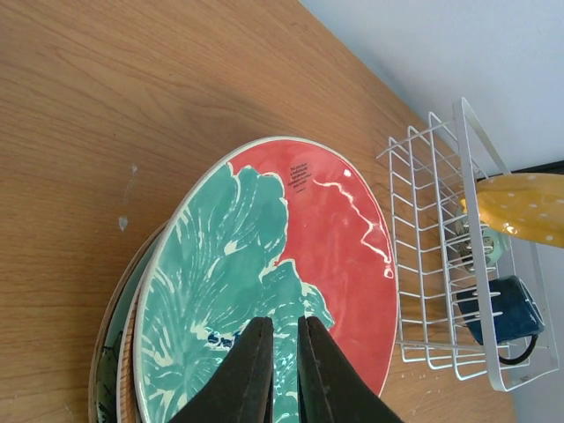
The camera is separated from the spot at pixel (55,72) by 18 cm.
When the spot at pixel (263,96) and the spot at pixel (375,104) are compared by distance to the camera, the closer is the spot at pixel (263,96).
The spot at pixel (367,56) sits 50 cm from the camera.
